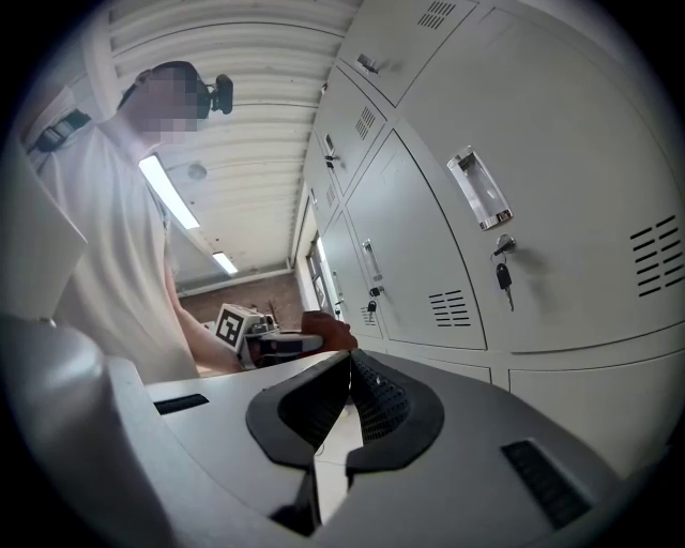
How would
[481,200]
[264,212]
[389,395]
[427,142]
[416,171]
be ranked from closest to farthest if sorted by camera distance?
[389,395], [481,200], [427,142], [416,171], [264,212]

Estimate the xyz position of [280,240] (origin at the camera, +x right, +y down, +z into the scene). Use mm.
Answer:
(-1648, -830, 3966)

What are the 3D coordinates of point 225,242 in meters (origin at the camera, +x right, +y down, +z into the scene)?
(-2.615, -0.657, 3.038)

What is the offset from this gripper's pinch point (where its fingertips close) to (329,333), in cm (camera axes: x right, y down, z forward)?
(-2.0, 5.1, 15.7)

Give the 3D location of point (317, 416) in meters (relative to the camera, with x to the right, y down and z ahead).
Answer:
(-0.015, 0.078, 0.069)

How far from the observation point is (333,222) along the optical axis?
0.604 m

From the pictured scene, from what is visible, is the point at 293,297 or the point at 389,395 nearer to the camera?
the point at 389,395

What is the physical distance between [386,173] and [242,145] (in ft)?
6.750

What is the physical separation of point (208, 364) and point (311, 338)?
219 millimetres

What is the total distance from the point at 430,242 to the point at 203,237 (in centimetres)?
375.1

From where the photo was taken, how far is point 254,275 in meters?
4.426

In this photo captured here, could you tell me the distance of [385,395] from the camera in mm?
69

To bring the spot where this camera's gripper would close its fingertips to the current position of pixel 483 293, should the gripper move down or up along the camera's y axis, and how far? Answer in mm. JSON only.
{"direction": "up", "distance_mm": 24}

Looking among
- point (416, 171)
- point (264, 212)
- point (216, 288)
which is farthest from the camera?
point (216, 288)

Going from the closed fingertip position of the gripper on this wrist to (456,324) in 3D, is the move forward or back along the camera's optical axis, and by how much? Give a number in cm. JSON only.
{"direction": "forward", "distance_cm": 11.8}

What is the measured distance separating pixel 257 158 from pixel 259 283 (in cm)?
367.9

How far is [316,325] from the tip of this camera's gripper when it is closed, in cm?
16.9

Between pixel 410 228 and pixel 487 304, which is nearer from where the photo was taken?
pixel 487 304

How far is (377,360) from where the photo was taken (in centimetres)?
8.8

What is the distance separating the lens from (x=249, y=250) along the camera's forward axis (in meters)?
3.832

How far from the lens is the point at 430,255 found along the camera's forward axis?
25.1 centimetres

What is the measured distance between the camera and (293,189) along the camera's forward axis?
8.176ft

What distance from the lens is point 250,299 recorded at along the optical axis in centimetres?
436.7

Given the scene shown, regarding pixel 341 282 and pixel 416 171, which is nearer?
pixel 416 171

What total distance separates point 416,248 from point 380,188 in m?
0.157

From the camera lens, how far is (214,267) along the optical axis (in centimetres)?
381.1

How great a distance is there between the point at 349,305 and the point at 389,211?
39.9 cm
